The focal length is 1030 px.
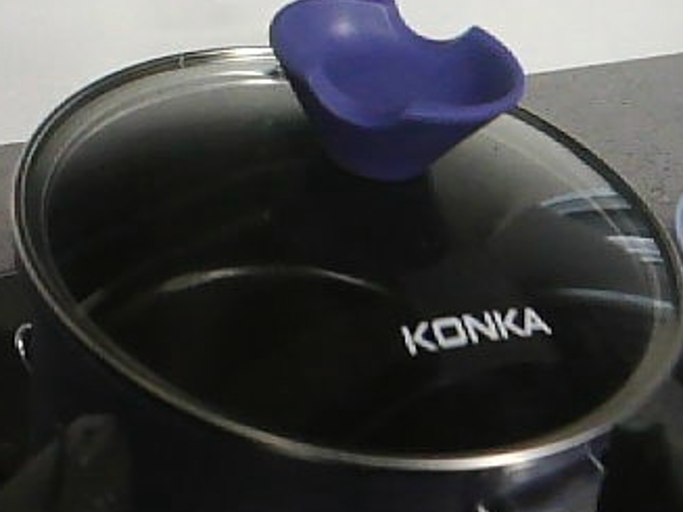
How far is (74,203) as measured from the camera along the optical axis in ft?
0.825

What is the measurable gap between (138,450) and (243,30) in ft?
1.176

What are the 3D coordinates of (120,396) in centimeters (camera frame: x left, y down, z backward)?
(4.5, 2.8, -21.2)

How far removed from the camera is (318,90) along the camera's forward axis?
0.222 meters

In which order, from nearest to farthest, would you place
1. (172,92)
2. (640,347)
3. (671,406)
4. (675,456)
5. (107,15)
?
(675,456)
(640,347)
(172,92)
(671,406)
(107,15)

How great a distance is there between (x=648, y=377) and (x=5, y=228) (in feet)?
1.047

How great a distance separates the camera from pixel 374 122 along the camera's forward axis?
0.728 feet

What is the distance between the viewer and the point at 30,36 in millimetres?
478

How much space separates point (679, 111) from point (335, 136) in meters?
0.498

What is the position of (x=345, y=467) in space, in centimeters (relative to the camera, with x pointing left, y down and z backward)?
(-0.1, 4.0, -19.9)

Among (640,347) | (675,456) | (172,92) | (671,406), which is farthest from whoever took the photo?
(671,406)

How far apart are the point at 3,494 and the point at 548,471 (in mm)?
145

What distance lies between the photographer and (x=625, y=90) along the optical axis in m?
0.681

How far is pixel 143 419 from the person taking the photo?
8.31 inches

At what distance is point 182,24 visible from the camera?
20.36 inches

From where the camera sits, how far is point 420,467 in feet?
0.655

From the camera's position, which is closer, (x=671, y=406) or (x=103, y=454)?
(x=103, y=454)

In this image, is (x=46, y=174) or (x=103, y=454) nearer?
(x=103, y=454)

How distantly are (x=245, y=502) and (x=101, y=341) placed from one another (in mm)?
44

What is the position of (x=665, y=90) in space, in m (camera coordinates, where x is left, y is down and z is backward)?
(-0.221, -0.112, -0.692)

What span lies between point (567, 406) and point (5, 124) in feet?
1.198

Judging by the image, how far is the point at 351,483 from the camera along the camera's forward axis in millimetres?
203

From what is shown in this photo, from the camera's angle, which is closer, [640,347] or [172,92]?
[640,347]
